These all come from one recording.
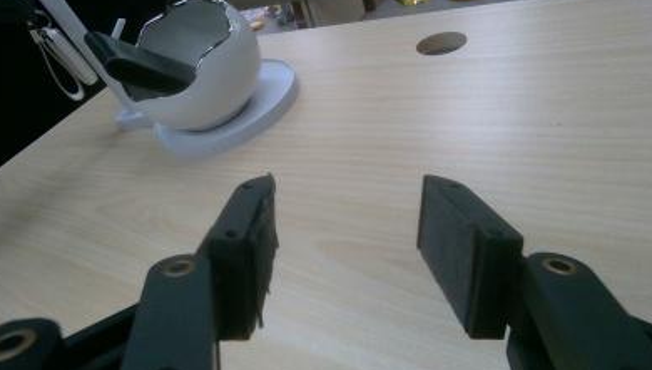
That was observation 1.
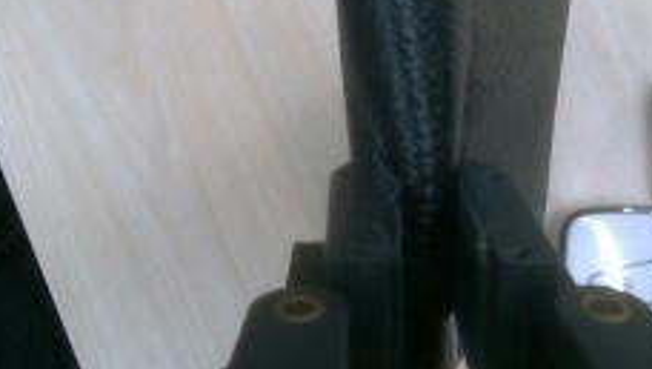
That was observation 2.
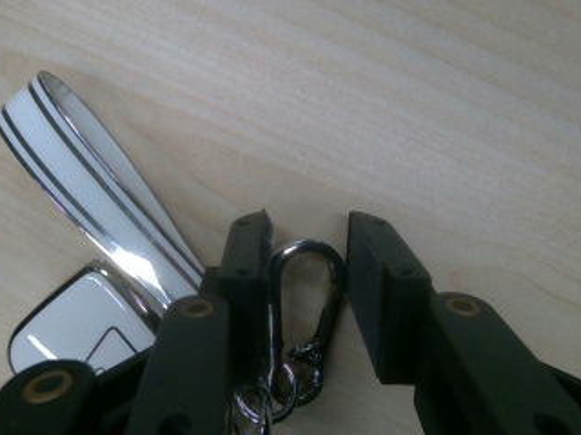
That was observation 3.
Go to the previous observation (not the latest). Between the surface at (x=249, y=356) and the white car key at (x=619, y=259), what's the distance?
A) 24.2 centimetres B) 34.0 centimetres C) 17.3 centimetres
C) 17.3 centimetres
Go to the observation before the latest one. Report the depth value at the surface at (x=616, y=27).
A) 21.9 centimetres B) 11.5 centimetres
A) 21.9 centimetres
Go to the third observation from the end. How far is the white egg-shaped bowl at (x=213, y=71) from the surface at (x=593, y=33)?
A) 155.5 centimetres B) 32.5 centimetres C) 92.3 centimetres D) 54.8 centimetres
B) 32.5 centimetres
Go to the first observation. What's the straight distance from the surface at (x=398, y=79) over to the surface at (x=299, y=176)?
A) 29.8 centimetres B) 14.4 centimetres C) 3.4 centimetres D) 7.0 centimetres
B) 14.4 centimetres
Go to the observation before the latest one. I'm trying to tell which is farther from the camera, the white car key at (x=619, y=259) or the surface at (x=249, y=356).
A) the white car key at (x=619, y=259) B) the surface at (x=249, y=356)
A) the white car key at (x=619, y=259)
